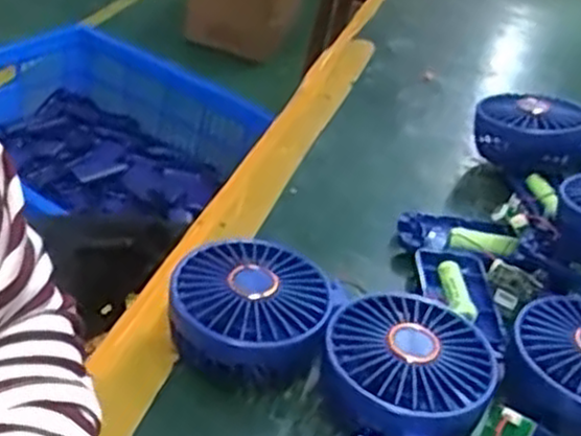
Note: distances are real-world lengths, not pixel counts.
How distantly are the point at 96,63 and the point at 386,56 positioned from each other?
3.107ft

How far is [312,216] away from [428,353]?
0.666 ft

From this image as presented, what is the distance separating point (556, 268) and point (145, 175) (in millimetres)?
1046

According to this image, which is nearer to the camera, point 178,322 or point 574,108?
point 178,322

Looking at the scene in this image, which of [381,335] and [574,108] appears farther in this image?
[574,108]

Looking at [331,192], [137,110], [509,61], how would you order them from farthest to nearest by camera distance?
[137,110], [509,61], [331,192]

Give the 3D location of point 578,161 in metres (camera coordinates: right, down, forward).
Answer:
(0.227, -0.045, 0.638)

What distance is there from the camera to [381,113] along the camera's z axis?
0.725 meters

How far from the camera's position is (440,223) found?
573 millimetres

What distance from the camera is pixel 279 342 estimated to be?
40.7 cm

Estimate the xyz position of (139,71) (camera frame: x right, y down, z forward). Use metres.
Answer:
(-0.303, -0.294, 1.596)

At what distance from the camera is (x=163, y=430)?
39.7 cm

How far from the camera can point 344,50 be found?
2.714 ft

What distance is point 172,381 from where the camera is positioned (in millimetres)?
423

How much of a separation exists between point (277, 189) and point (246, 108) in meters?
0.883

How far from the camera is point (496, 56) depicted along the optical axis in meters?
0.965

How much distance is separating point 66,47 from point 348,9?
0.841 metres

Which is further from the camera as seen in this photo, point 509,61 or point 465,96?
point 509,61

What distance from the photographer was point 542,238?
0.531 metres

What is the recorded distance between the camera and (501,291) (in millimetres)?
509

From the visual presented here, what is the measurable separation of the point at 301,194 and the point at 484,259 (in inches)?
5.89

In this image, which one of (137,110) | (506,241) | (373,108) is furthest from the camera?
(137,110)

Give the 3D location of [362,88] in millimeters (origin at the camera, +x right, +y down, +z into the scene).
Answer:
(71, -128, 791)
